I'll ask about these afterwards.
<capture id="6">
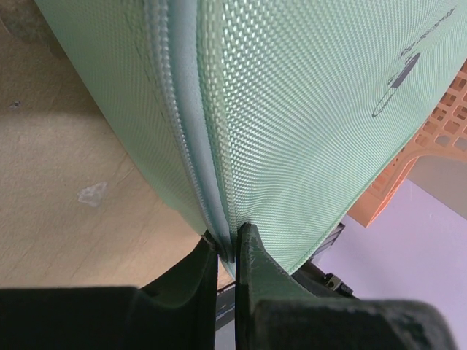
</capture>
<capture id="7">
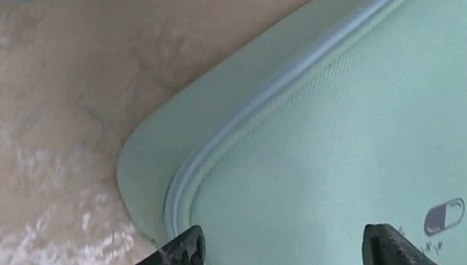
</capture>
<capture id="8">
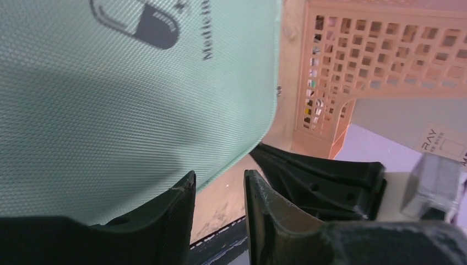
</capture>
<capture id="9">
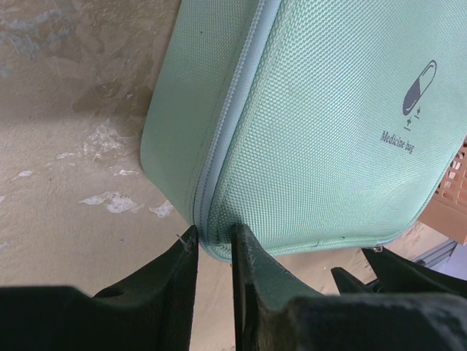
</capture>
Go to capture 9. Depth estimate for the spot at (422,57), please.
The depth is 18.1 cm.

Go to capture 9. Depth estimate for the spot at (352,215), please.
Looks like 21.0 cm.

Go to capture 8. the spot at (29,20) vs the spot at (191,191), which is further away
Probably the spot at (191,191).

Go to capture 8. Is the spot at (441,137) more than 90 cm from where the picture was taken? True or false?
false

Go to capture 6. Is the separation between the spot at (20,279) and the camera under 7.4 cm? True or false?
false

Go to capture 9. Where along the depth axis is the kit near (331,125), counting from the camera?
Estimated at 15.9 cm.

